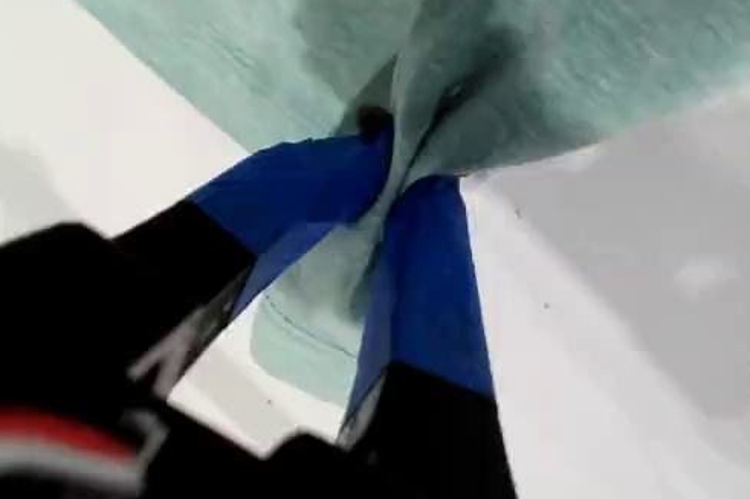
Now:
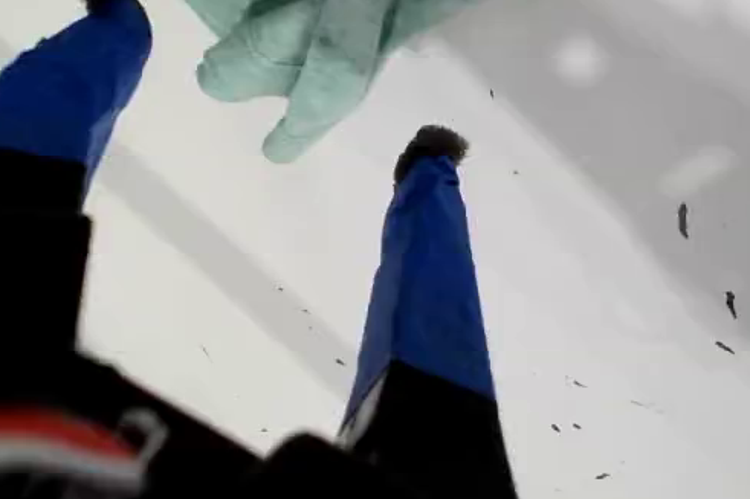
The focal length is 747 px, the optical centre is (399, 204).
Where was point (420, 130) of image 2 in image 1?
hidden
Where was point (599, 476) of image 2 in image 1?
out of view
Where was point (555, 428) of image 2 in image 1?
out of view
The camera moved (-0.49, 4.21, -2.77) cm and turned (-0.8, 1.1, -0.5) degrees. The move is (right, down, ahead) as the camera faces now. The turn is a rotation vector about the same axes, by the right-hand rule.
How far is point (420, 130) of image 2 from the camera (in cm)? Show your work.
In image 1: hidden, so can't triangulate
Depth by eye ≈ 21.6 cm
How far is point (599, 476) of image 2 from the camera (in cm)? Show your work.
In image 1: out of view, so can't triangulate
Depth by eye ≈ 27.5 cm
